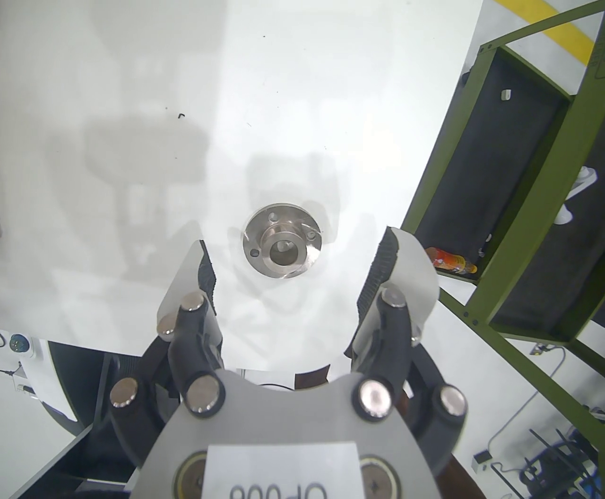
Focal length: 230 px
the point at (354, 200)/the point at (471, 428) farther from lens = the point at (471, 428)
camera depth of the point at (45, 182) = 139 millimetres
camera distance difference the point at (65, 414) vs the point at (386, 36) = 465 millimetres
closer one (the point at (232, 302), the point at (350, 432)) = the point at (350, 432)
the point at (232, 302) / the point at (65, 414) distance = 873 millimetres
measured distance the point at (45, 182) to the point at (471, 428) = 2343 millimetres
